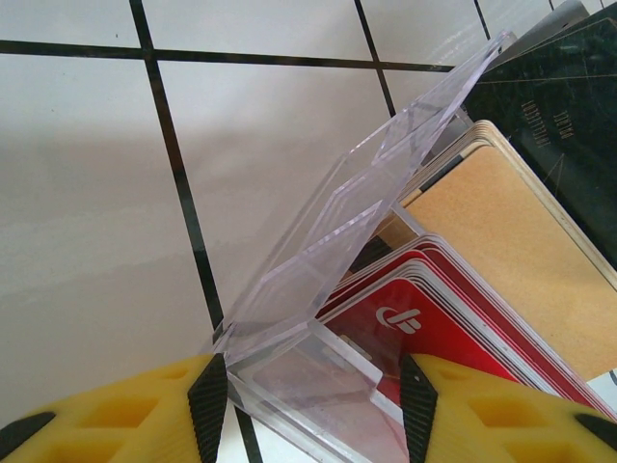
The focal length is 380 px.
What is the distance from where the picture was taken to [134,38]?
12.0cm

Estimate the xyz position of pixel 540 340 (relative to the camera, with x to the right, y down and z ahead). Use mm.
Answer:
(57, 26, 91)

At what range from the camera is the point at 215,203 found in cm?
12.2

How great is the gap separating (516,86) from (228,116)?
0.291 ft

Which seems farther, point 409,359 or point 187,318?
point 187,318

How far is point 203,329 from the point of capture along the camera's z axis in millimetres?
112

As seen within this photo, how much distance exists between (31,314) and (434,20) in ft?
0.73

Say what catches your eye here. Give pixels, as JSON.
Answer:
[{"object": "clear box", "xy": [318, 242]}]

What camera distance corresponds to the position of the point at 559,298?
10.5cm

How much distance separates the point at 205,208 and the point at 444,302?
0.246 ft

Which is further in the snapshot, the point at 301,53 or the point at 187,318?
the point at 301,53

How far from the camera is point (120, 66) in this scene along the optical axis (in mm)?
116

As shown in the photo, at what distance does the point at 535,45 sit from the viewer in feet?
0.33

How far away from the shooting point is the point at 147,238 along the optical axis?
109 mm

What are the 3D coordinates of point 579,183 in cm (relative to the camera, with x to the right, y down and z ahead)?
(7.5, -1.4, 10.3)

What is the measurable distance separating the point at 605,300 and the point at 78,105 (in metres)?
0.16

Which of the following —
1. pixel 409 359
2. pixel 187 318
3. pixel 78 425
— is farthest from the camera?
pixel 187 318

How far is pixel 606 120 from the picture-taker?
95mm
